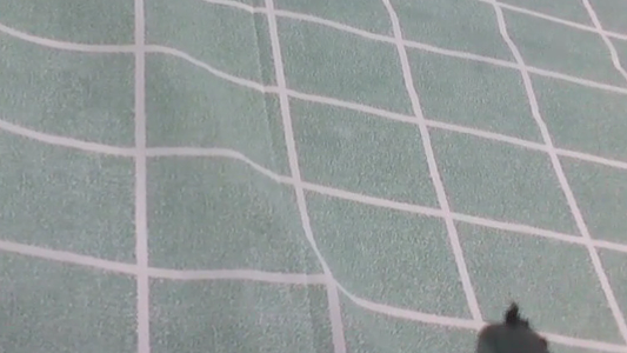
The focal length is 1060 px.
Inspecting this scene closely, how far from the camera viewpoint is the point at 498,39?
0.390 m

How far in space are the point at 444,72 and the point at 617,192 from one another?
67mm

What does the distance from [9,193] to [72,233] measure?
1.8 centimetres

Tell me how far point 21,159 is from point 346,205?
9.0cm

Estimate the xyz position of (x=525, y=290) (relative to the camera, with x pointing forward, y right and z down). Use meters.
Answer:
(0.303, 0.058, 0.031)

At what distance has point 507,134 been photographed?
1.153 ft

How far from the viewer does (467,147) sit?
0.339 metres

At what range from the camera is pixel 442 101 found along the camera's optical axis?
35.1 cm

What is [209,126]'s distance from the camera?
0.299m

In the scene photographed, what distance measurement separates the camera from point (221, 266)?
265 mm

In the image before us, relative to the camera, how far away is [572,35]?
1.350 feet

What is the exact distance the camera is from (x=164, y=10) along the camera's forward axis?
1.076ft

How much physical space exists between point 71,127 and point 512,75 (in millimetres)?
168

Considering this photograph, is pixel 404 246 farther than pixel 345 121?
No

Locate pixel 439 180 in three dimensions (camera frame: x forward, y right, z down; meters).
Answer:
(0.322, 0.037, 0.001)

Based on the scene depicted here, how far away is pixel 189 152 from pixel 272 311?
53mm

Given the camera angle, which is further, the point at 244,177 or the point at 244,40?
the point at 244,40

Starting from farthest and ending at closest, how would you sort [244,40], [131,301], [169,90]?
[244,40], [169,90], [131,301]

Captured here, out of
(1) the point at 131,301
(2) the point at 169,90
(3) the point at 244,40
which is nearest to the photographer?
(1) the point at 131,301

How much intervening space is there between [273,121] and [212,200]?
42 millimetres

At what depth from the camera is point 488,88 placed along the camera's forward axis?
14.41 inches

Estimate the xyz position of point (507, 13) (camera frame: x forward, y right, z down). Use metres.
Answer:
(0.407, 0.072, -0.061)

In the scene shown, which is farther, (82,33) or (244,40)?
(244,40)
